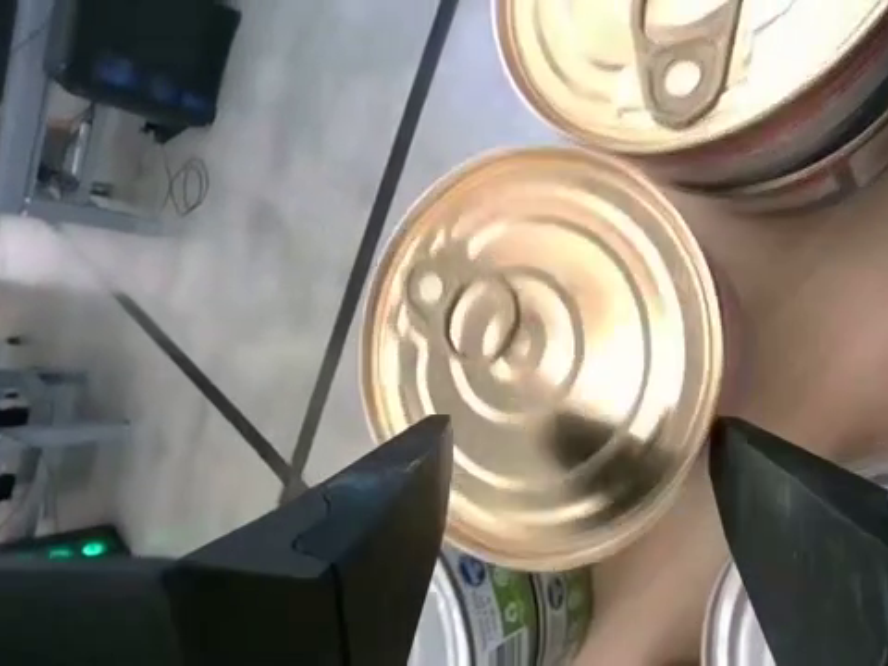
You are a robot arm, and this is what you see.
my fingertips and the gold-topped tin located at (544,315): how far apart?
Answer: 2.6 cm
